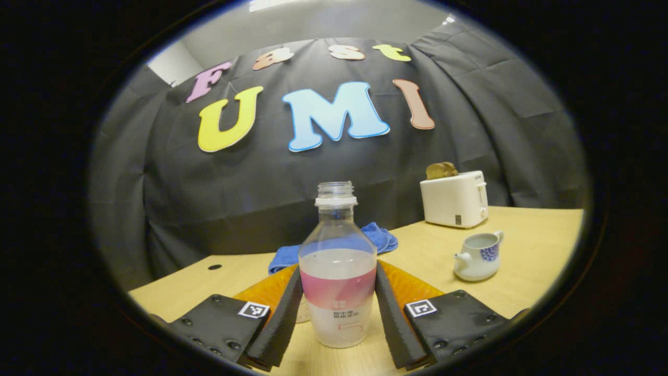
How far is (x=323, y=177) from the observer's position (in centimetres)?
54.2

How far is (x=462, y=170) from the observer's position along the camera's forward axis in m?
0.598

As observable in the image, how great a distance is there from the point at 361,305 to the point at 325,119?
1.964 feet

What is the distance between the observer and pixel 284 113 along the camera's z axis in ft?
1.782

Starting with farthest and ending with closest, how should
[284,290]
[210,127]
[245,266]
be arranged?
[210,127]
[245,266]
[284,290]

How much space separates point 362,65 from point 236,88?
615mm

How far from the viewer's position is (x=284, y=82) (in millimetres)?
551

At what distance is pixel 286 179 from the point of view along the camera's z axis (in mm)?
533

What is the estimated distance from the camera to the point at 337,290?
0.313 ft

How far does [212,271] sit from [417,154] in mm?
875

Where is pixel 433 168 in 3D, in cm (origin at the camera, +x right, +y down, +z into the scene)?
(32.3, -8.2, 47.2)

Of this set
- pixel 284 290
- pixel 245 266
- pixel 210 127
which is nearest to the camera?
pixel 284 290

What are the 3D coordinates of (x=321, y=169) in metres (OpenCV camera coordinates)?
(-0.045, -0.079, 0.542)

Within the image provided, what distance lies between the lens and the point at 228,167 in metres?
0.515

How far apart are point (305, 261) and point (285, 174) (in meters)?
0.463

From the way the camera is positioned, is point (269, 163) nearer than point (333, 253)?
No

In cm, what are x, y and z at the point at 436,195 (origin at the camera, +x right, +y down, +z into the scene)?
(32.1, 1.8, 46.0)

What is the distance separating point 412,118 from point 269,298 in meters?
0.747

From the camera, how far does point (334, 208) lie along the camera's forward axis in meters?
0.117

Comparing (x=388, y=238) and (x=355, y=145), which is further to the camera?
(x=355, y=145)

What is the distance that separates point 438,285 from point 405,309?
0.216 m

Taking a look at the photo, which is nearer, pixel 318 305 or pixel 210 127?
pixel 318 305

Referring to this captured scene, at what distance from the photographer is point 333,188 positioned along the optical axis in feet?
0.390
